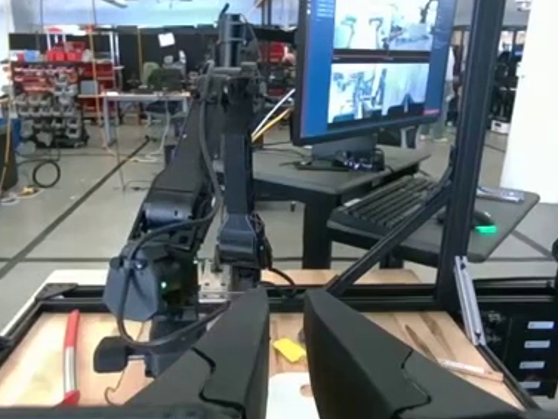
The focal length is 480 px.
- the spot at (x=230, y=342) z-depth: 7.6 centimetres
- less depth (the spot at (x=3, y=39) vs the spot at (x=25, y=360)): the spot at (x=25, y=360)
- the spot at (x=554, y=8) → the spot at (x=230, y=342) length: 375.8 centimetres
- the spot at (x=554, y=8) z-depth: 315.8 centimetres
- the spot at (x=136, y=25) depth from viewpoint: 424.1 centimetres
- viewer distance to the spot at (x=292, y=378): 56.6 centimetres
